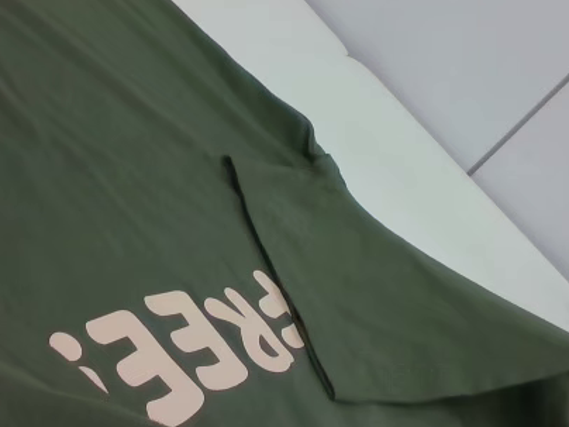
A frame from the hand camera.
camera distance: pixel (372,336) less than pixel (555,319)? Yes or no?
Yes

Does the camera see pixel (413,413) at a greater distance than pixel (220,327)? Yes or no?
Yes

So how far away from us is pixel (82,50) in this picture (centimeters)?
50.6

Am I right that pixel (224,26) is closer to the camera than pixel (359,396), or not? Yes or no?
No

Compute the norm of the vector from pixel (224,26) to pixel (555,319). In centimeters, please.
38.3

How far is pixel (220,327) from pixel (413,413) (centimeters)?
12.8

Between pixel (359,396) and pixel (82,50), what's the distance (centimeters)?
25.7

